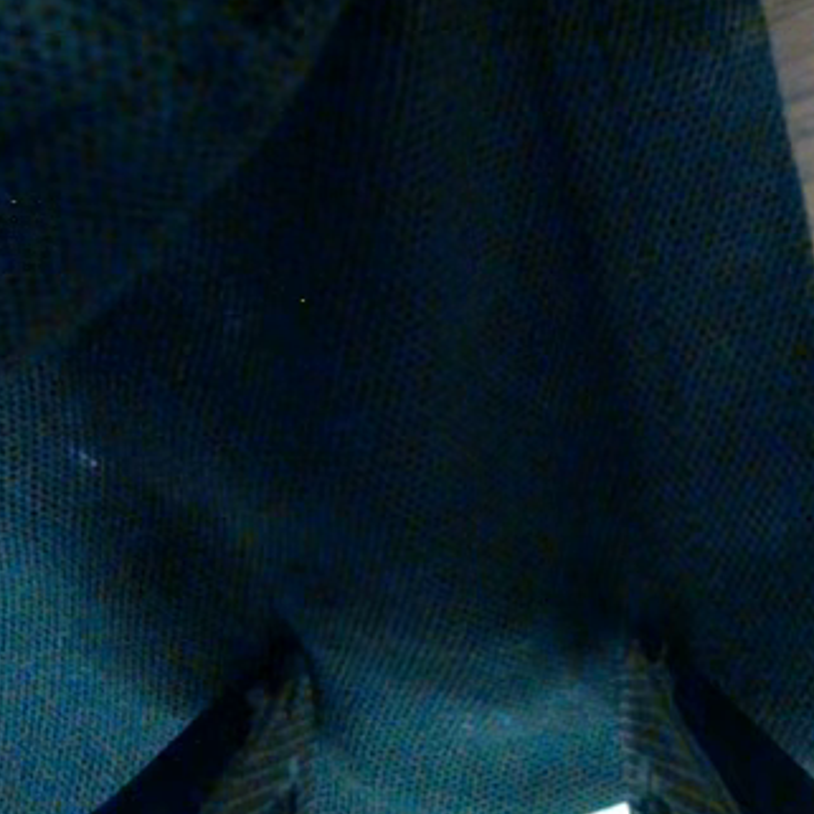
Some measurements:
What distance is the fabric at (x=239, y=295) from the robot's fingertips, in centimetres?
5
